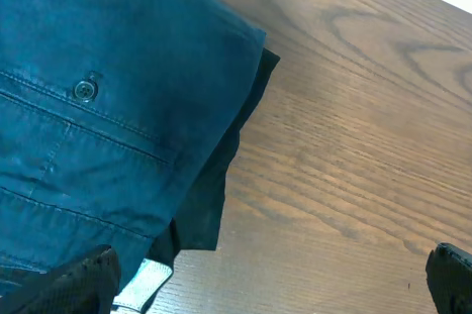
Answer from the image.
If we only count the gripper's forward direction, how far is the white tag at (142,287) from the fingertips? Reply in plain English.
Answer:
The white tag at (142,287) lies ahead of the gripper tips, along the gripper axis, by 11.2 centimeters.
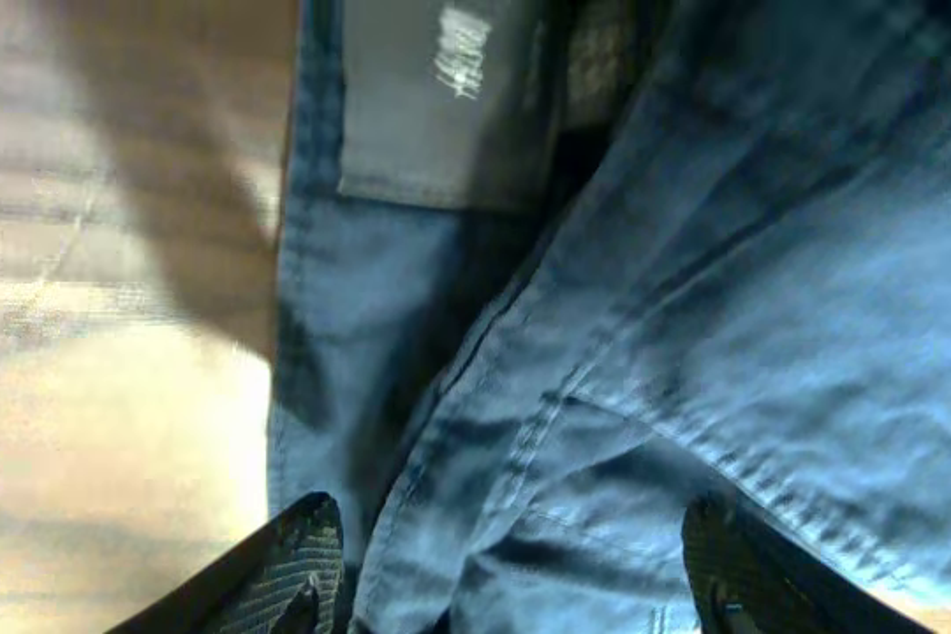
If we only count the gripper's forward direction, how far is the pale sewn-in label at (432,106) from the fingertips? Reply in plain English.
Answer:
The pale sewn-in label at (432,106) lies ahead of the gripper tips, along the gripper axis, by 1.5 centimeters.
